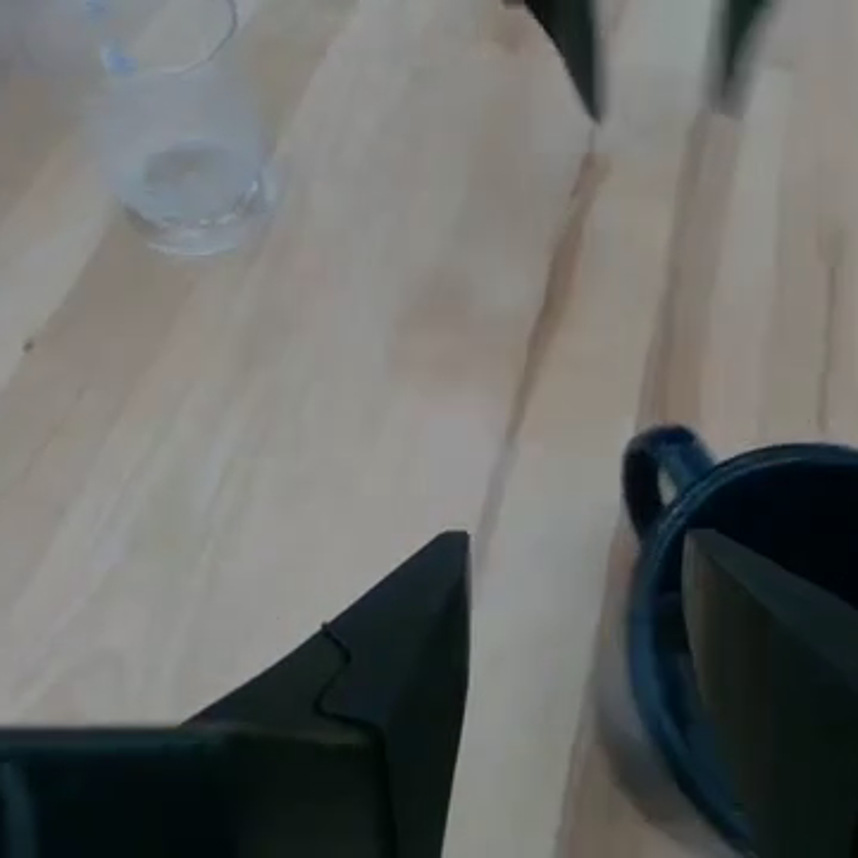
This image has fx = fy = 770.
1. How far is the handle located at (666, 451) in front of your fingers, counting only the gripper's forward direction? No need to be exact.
4 inches from the fingertips.
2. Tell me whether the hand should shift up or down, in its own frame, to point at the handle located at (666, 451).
Go down.
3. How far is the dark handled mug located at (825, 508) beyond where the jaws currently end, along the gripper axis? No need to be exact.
About 4 inches along the axis.
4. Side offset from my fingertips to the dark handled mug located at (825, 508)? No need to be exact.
Close to 3 inches to the right.
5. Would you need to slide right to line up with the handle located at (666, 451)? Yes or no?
yes
